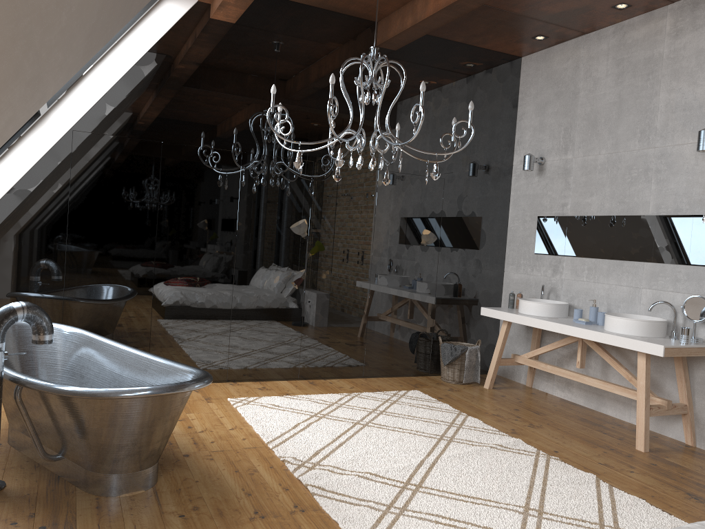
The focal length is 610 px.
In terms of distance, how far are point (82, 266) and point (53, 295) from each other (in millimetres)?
298

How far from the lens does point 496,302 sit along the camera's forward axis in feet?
21.3

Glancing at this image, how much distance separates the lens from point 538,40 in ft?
19.2

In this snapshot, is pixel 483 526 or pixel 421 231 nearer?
pixel 483 526

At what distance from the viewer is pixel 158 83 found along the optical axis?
4.92 metres

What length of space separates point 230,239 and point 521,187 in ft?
10.00

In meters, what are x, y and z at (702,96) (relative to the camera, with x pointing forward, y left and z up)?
(4.54, -2.60, 1.25)

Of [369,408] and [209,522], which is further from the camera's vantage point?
[369,408]

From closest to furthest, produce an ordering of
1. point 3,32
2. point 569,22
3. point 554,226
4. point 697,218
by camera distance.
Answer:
point 3,32
point 697,218
point 569,22
point 554,226

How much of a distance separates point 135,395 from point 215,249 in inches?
103

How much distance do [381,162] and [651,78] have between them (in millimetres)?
2427

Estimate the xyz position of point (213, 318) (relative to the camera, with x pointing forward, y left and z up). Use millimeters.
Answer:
(5236, 1196, -464)

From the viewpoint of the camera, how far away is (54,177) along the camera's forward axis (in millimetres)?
4654

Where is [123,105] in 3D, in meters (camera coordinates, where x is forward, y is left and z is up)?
(4.83, 1.81, 1.26)

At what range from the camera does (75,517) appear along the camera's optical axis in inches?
107

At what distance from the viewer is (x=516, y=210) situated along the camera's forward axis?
637 cm

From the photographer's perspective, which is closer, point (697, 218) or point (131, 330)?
point (697, 218)

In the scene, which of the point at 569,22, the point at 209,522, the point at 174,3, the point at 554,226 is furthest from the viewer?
the point at 554,226

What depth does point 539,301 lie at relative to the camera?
5.79 meters

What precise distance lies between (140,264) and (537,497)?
343cm

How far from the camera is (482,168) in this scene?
630 centimetres

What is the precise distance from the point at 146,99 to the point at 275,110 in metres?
1.07

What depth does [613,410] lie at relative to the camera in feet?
16.8
